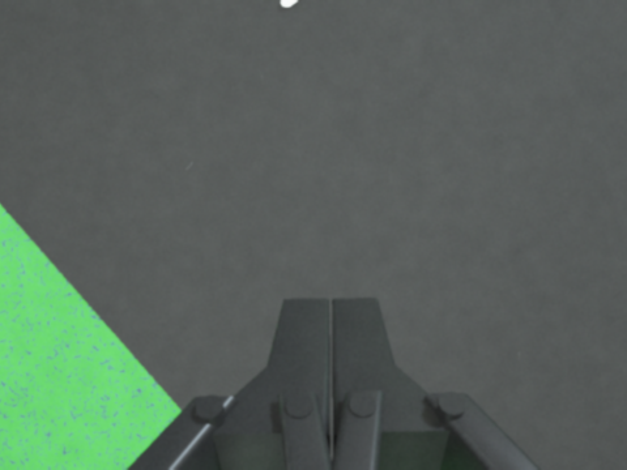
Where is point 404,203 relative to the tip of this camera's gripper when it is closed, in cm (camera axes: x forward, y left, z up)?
(20.9, -5.4, 4.3)

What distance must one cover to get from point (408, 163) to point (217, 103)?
0.132m

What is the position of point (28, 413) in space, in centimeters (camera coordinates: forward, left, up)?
(120.3, 64.6, -40.5)

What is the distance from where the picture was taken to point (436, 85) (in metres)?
0.321

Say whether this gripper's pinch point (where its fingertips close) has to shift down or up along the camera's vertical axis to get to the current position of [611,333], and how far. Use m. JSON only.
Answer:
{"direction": "down", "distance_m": 0.038}

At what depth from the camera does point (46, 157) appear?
1.197 ft

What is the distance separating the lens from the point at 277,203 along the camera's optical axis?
0.340 metres

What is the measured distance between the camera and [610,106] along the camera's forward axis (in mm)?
305

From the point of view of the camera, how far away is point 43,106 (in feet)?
1.195

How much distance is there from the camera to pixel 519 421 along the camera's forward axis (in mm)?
319

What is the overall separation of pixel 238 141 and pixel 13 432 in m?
1.190

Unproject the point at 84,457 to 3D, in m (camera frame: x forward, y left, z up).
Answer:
(1.185, 0.514, -0.501)

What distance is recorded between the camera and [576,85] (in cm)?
30.8

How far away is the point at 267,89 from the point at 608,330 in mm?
265

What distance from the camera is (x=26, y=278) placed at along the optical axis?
3.919 feet

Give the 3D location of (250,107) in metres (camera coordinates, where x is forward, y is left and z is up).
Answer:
(0.341, 0.041, 0.084)

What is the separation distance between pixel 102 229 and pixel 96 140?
61 millimetres

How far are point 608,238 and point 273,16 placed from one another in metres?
0.255

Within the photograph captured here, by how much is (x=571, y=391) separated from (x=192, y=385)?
24.6cm

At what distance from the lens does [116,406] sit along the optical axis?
1.169 meters
